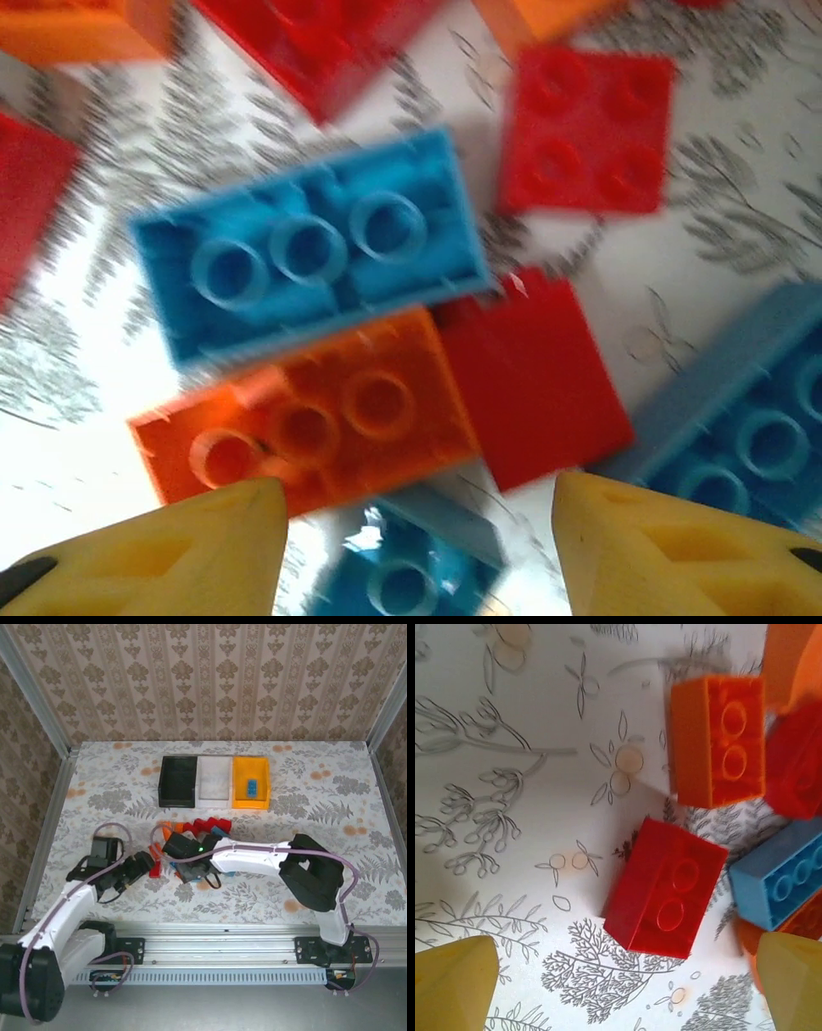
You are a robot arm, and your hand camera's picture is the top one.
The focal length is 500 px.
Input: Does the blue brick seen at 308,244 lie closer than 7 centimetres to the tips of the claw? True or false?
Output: True.
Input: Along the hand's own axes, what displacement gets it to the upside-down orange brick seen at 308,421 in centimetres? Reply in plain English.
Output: The three-part move needed to put the fingertips on the upside-down orange brick seen at 308,421 is 2.3 centimetres to the left, 0.8 centimetres up and 1.3 centimetres forward.
